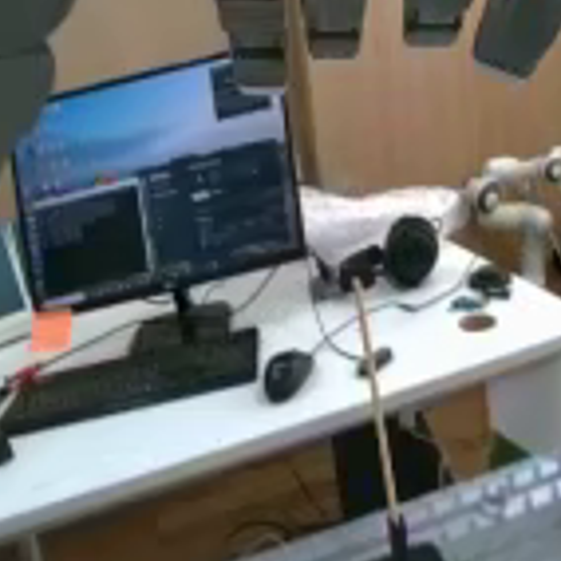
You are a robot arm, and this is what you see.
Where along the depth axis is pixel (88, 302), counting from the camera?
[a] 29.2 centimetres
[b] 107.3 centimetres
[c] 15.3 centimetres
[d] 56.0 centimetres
b
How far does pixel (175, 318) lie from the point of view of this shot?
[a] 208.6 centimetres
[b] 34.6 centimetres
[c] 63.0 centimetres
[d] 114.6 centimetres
d
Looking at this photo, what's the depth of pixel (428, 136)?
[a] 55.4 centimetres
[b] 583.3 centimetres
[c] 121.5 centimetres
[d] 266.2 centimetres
d
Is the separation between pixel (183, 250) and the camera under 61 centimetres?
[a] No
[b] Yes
a
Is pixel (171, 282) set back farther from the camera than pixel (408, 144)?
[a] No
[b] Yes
a
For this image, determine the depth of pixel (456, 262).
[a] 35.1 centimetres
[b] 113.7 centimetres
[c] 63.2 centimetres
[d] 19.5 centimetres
b
